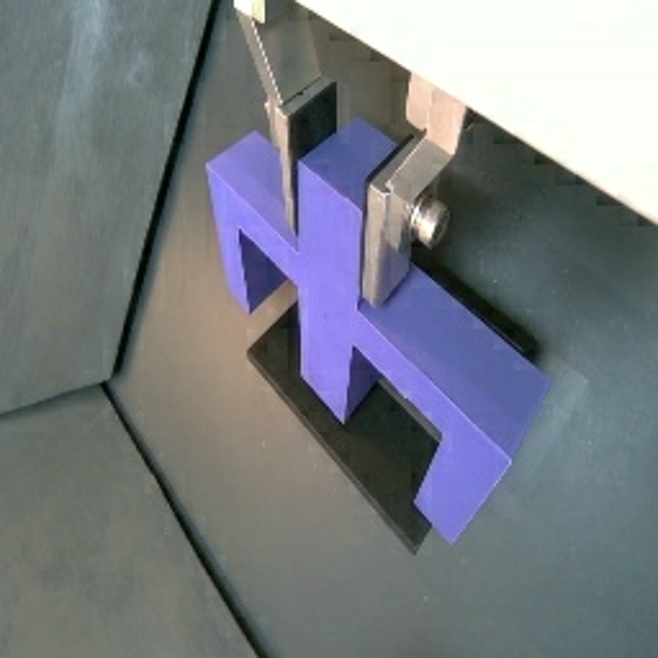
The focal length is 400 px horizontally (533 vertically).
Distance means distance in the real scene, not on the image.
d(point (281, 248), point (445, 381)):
7.8 cm
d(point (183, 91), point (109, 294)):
14.0 cm
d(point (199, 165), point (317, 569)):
23.1 cm
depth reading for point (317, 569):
25.6 cm
